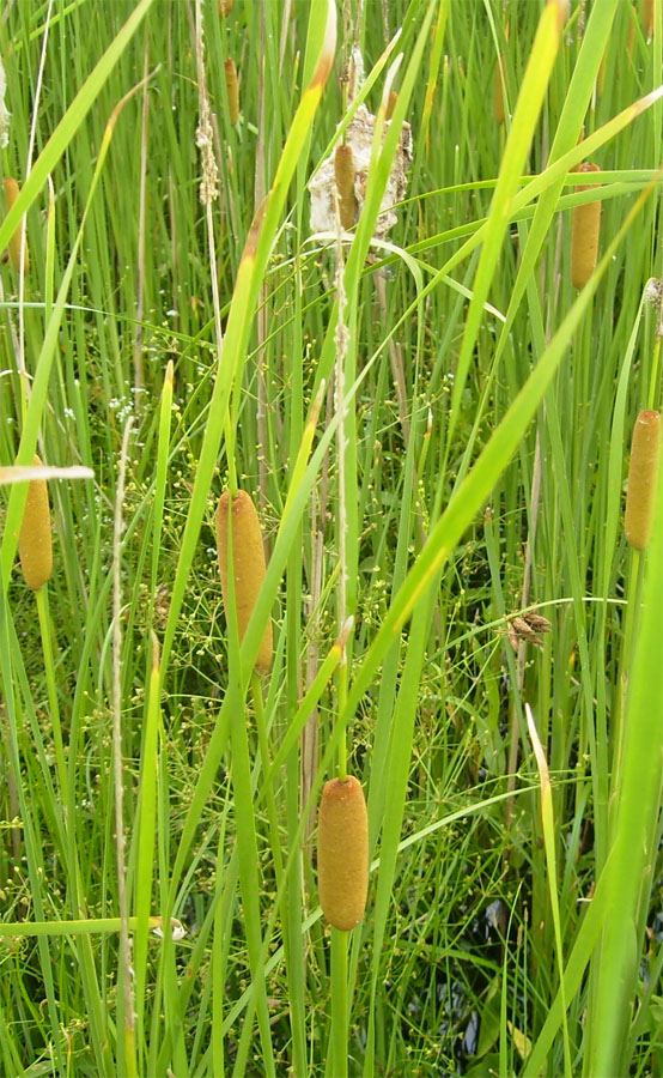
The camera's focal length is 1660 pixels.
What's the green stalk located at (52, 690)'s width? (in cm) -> 0.6 cm
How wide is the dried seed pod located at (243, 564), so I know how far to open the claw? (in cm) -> 2.3 cm
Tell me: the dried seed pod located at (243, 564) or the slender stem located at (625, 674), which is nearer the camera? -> the dried seed pod
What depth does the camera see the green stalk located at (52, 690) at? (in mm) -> 1115 mm
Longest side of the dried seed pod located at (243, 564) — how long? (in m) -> 0.098 m
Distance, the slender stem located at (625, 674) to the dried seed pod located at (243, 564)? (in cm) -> 36.9 cm
